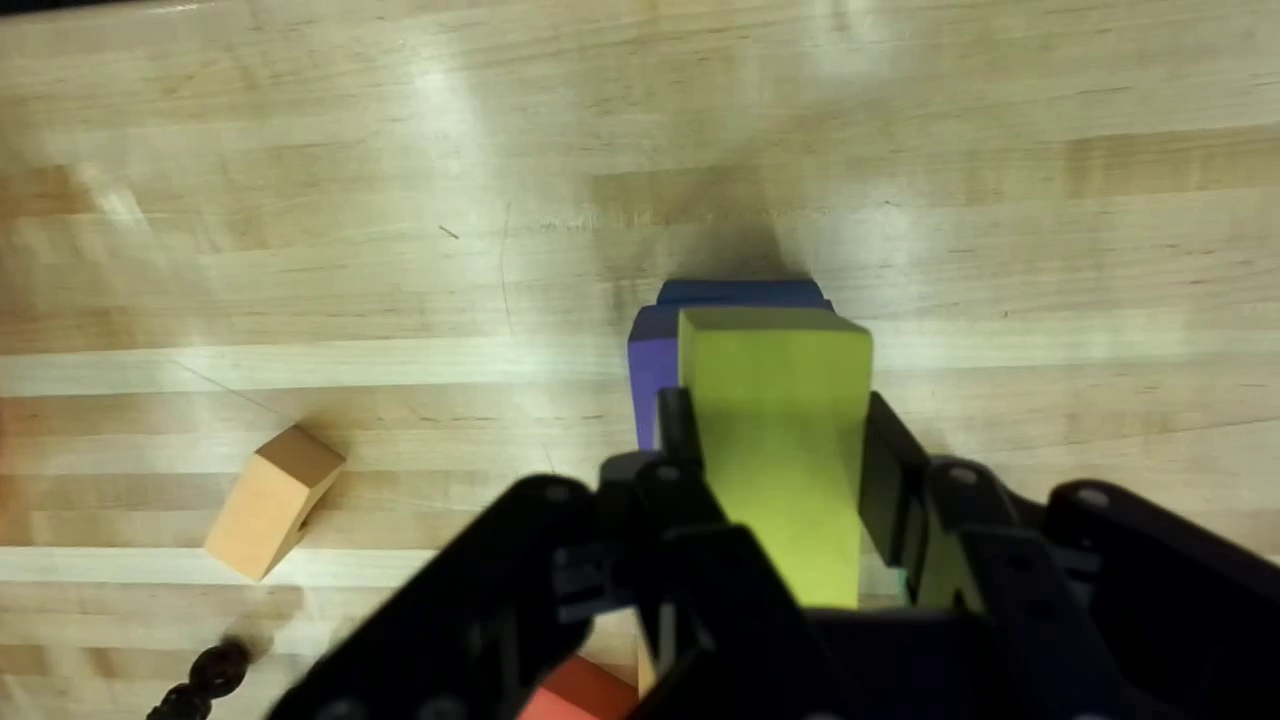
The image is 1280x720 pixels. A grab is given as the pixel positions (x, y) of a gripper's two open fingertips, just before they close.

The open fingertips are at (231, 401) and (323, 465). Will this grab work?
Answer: No

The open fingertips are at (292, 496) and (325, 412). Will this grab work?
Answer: No

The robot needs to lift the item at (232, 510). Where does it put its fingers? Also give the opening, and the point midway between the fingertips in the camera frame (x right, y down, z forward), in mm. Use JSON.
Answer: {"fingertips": [[230, 464], [344, 521]], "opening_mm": 74, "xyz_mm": [-205, 78, 427]}

